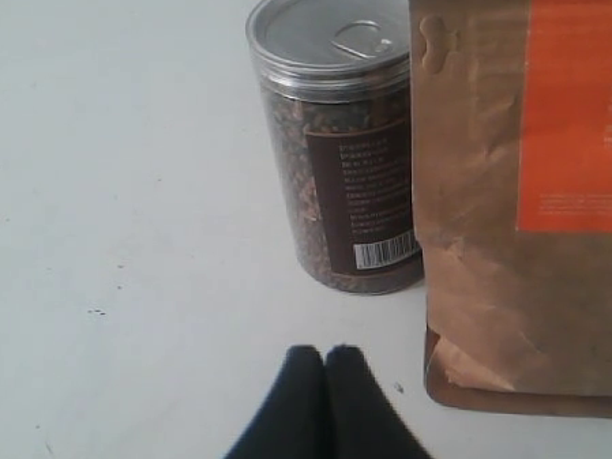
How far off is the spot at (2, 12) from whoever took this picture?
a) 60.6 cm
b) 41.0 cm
a
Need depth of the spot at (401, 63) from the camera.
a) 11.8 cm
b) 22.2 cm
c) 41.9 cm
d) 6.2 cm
b
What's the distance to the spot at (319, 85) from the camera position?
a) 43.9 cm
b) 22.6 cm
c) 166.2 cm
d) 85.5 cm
b
